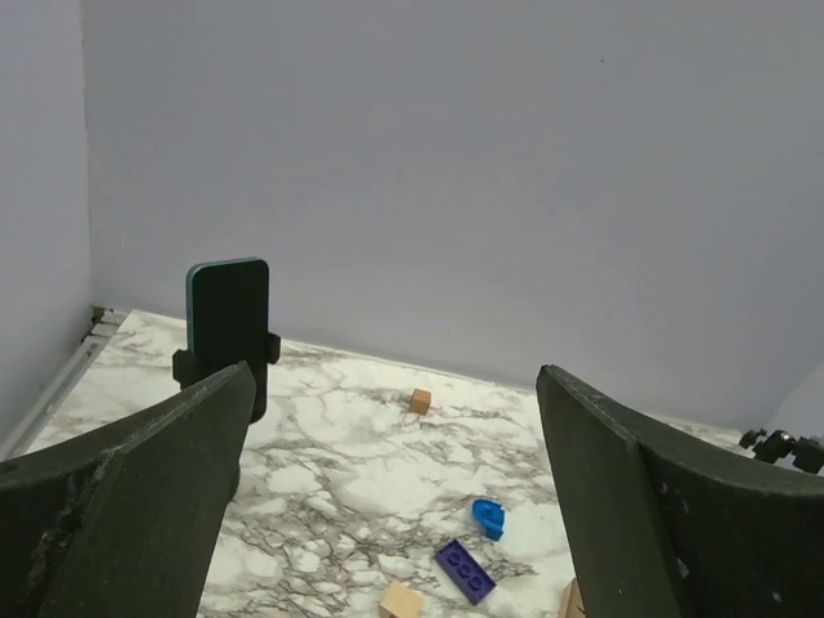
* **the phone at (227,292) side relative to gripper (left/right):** Left.
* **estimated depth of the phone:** 38.3 cm.
